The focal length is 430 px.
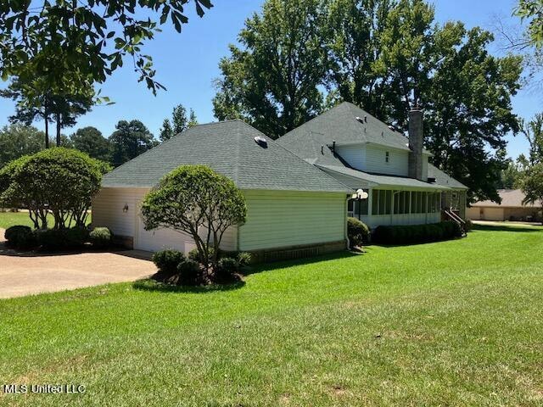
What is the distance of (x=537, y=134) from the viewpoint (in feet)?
204

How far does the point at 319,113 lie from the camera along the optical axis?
45.2m

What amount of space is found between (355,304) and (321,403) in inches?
172

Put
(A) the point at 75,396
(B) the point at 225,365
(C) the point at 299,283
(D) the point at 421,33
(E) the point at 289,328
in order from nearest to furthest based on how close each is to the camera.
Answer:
(A) the point at 75,396 → (B) the point at 225,365 → (E) the point at 289,328 → (C) the point at 299,283 → (D) the point at 421,33

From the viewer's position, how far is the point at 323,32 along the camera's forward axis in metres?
44.0

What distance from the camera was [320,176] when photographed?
1773 centimetres

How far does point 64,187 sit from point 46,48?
45.4ft

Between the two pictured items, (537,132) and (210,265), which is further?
(537,132)

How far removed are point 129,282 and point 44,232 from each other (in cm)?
704

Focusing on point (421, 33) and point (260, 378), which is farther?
point (421, 33)

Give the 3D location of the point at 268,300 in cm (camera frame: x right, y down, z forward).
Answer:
(-6, 205, 908)

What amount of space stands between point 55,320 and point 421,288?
24.0 ft

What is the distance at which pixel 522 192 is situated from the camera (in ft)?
168

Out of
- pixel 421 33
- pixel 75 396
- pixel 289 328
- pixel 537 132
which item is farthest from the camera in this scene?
pixel 537 132

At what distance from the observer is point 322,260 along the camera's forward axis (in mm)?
15398

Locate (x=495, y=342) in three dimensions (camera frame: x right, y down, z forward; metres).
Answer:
(2.59, 1.61, 4.97)

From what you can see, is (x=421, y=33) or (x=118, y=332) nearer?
(x=118, y=332)

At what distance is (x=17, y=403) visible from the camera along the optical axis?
136 inches

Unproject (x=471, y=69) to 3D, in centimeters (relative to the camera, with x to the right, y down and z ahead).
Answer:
(1855, -1248, 3997)

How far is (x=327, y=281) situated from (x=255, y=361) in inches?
285

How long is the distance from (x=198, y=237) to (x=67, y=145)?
254 ft

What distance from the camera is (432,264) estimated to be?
15125 mm

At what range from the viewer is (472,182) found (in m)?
40.9
